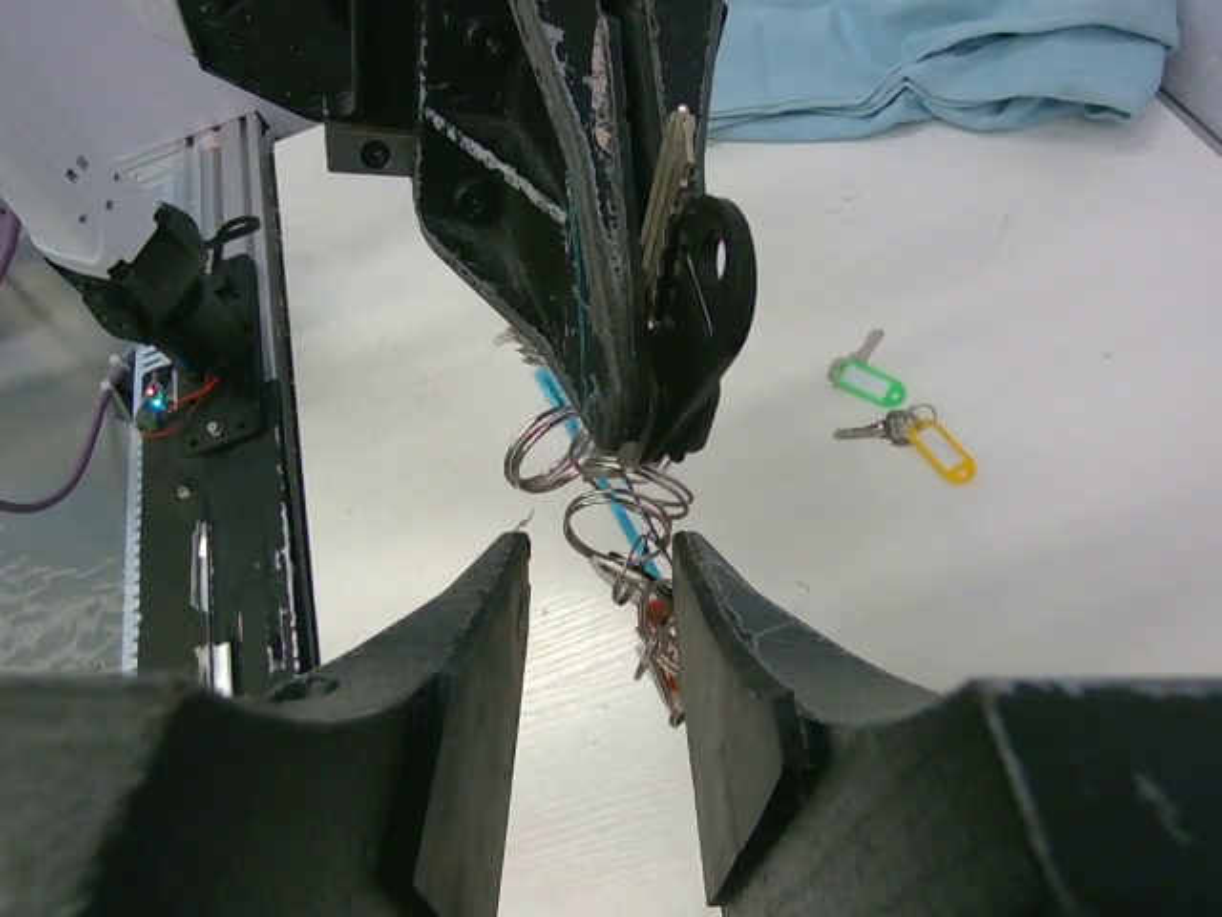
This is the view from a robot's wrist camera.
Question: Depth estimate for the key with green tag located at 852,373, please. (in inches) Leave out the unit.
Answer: 19.8

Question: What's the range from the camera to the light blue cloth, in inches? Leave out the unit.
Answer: 23.6

